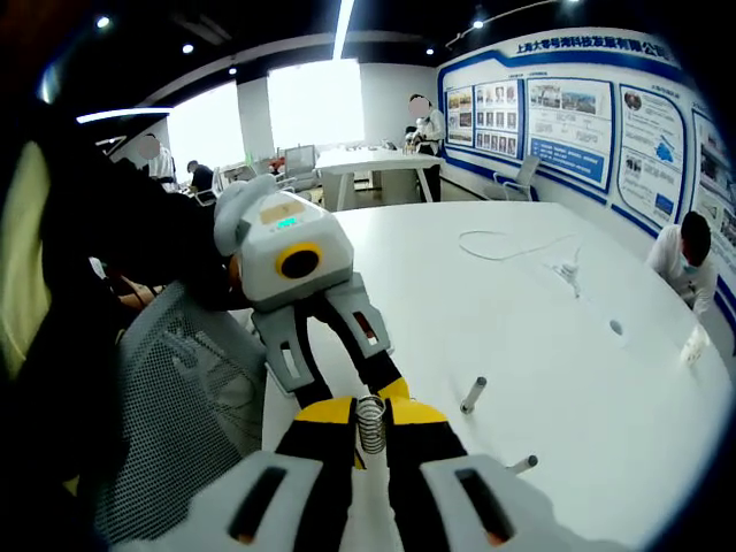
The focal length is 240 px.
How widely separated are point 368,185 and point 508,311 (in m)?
4.179

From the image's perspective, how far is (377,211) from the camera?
2.514 feet

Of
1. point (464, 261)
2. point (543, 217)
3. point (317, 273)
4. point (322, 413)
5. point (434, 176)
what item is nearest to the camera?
point (322, 413)

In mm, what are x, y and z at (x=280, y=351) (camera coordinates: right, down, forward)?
(-62, 45, 151)

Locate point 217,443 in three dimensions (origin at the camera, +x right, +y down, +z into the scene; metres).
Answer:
(-0.162, 0.168, 0.174)

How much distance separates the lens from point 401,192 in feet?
10.092

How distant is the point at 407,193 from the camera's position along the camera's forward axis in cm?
305.5

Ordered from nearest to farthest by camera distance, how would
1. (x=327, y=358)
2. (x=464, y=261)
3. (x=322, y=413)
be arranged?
(x=322, y=413) → (x=327, y=358) → (x=464, y=261)

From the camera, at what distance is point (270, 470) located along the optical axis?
0.046 m

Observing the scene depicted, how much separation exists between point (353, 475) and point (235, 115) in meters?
5.212

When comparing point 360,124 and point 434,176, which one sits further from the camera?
point 360,124

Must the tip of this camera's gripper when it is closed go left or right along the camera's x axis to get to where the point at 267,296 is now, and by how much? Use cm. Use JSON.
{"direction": "left", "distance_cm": 7.1}

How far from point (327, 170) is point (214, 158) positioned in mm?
3400

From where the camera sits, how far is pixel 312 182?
2951 mm

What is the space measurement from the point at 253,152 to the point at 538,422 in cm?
508.3

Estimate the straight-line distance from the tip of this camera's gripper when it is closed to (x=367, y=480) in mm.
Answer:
137

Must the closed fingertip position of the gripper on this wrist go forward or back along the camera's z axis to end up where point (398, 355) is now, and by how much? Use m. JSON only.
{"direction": "forward", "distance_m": 0.179}

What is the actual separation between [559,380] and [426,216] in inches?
23.00

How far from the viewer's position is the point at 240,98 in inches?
120.25

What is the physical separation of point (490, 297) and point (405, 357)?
0.195m

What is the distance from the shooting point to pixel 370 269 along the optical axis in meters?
0.476

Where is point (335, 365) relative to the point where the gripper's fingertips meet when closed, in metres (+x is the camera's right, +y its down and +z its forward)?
(-0.052, 0.043, 0.173)

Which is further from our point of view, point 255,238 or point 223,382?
point 223,382

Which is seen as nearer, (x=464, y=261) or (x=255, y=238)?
(x=255, y=238)

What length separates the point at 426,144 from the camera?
2.347 meters

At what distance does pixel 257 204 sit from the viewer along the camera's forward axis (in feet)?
0.446

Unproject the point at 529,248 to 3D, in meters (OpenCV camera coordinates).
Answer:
(0.402, -0.090, 0.521)
